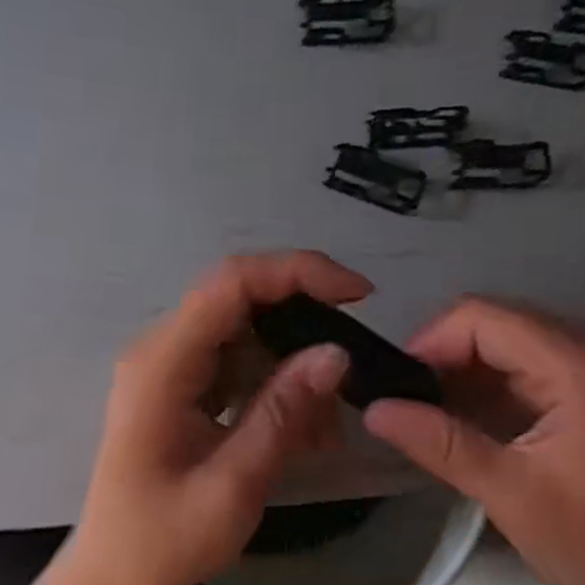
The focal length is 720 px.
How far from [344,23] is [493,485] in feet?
0.626

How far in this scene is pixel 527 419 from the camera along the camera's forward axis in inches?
8.76

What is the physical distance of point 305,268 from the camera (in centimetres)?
21.8

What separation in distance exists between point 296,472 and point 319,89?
20.1 centimetres

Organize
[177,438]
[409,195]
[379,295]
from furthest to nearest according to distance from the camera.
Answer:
[379,295], [409,195], [177,438]

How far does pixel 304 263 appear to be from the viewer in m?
0.219

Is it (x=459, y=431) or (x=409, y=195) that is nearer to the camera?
(x=459, y=431)

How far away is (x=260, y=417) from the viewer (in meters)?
0.218

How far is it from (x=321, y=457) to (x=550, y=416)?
0.115 m

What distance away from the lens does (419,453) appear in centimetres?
22.8

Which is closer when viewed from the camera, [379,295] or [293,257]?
[293,257]

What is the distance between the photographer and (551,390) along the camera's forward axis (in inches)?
8.60

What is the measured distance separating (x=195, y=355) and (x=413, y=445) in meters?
0.074

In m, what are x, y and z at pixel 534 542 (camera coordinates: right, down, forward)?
(0.073, 0.075, 0.225)

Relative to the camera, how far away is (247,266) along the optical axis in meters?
0.214

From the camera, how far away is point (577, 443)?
0.216 m

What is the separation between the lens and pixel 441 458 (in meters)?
0.228

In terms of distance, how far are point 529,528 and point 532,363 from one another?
5.0 centimetres

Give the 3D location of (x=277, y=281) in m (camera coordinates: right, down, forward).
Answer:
(-0.005, -0.003, 0.216)

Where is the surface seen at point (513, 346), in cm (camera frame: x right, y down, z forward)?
(6.8, 1.6, 22.6)

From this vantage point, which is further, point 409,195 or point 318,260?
point 409,195

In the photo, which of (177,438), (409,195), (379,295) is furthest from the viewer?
(379,295)

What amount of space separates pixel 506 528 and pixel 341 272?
0.094 m
